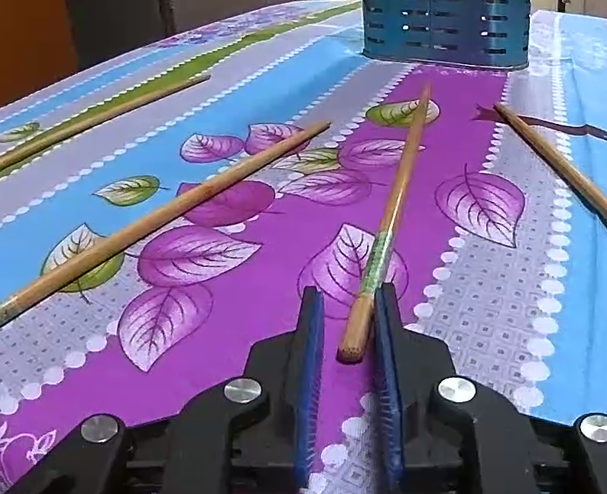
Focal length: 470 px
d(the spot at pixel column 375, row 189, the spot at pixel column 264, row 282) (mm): 69
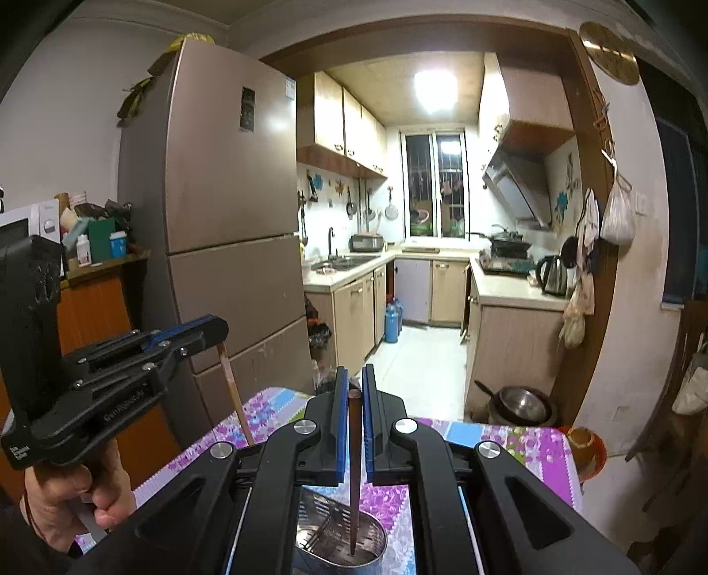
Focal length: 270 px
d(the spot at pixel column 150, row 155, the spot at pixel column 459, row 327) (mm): 2890
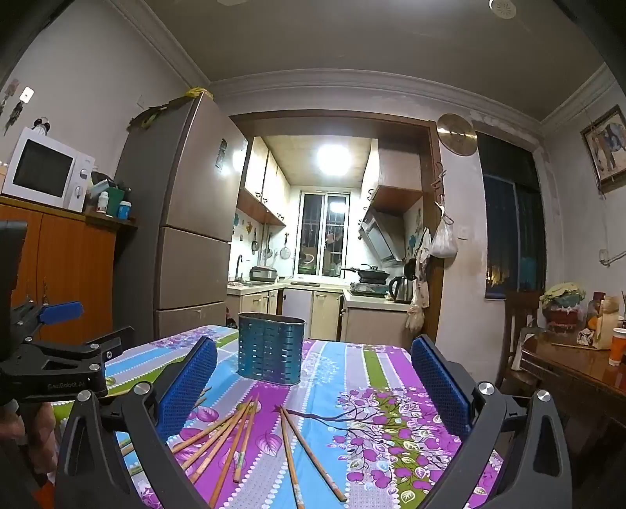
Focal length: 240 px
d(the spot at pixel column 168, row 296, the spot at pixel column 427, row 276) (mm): 1462
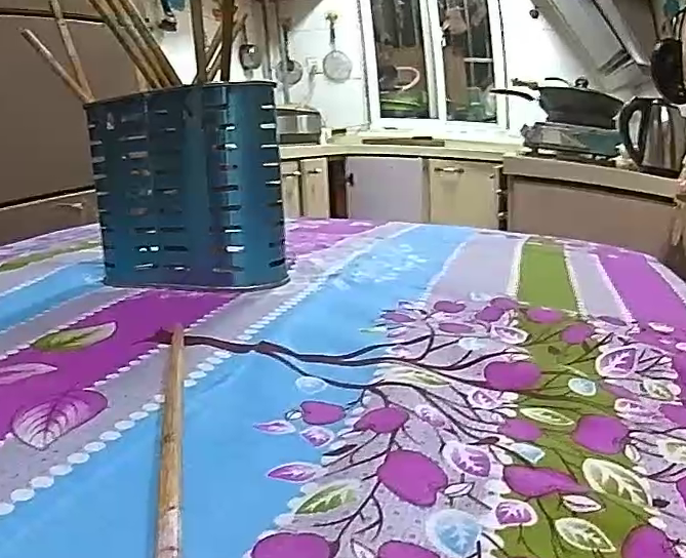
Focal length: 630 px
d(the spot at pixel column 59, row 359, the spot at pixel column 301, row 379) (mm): 122
